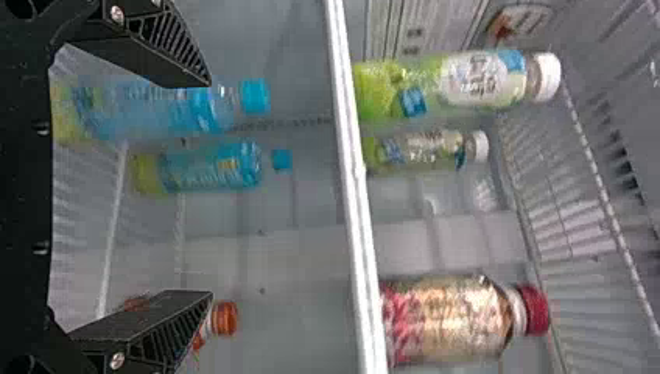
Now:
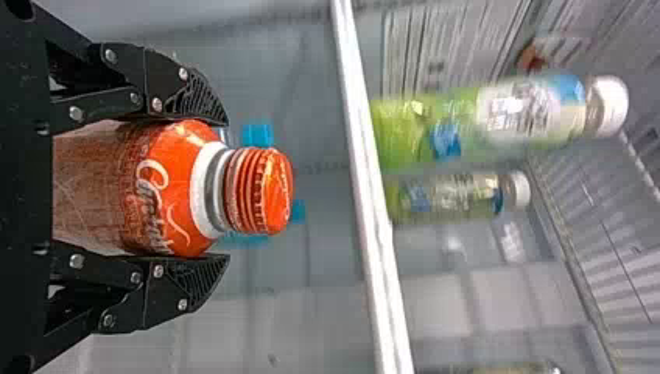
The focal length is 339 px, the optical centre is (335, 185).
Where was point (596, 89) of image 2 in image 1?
[537, 62]
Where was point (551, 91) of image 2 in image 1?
[500, 62]
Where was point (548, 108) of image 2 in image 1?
[497, 76]
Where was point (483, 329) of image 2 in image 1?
[442, 266]
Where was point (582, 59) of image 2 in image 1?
[544, 31]
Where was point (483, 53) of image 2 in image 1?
[457, 21]
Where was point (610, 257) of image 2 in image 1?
[551, 206]
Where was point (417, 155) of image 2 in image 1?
[390, 111]
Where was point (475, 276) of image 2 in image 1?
[440, 223]
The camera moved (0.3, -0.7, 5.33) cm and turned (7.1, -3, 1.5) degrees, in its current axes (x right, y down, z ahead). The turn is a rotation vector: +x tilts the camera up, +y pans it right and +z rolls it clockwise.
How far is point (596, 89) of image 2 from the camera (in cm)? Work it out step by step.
In image 1: (537, 62)
Lens distortion: small
Corrected for the turn = (537, 62) rotated by (-7.1, 3, -1.5) degrees = (551, 99)
Parallax in x = 551 - 596 = -45 px
Pixels from centre = 551 - 335 = 216 px
Depth = (focal length × move right - pixels from centre × move ahead) / parallax = (339 × 0.3 - 216 × 5.33) / (-45) = (101.7 - 1151.28) / (-45) = -1049.58 / (-45) = 23.3 cm
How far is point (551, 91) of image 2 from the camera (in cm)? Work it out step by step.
In image 1: (500, 62)
Lens distortion: small
Corrected for the turn = (500, 62) rotated by (-7.1, 3, -1.5) degrees = (513, 101)
Parallax in x = 513 - 551 = -38 px
Pixels from centre = 513 - 335 = 178 px
Depth = (focal length × move right - pixels from centre × move ahead) / parallax = (339 × 0.3 - 178 × 5.33) / (-38) = (101.7 - 948.74) / (-38) = -847.04 / (-38) = 22.3 cm
